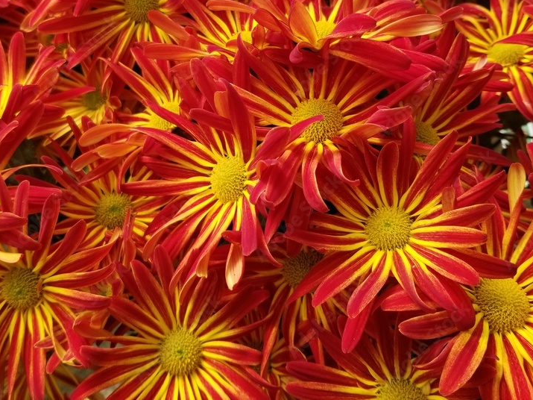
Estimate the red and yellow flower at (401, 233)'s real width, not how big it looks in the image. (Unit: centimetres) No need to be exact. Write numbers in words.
six centimetres
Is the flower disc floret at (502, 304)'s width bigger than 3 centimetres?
no
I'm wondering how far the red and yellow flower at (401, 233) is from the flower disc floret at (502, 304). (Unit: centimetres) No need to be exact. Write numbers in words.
three centimetres
